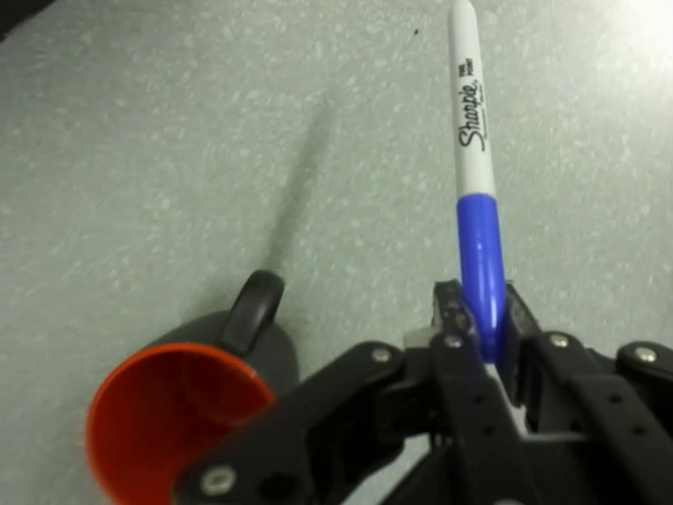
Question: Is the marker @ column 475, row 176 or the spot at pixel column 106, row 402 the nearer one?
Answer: The marker @ column 475, row 176

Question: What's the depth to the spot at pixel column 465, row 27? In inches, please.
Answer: 7.1 inches

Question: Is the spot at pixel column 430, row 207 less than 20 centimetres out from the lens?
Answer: No

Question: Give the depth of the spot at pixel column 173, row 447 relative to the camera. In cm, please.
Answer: 28.0 centimetres

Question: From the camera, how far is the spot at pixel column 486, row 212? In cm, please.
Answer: 15.4 centimetres

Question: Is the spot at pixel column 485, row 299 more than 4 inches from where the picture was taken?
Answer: Yes

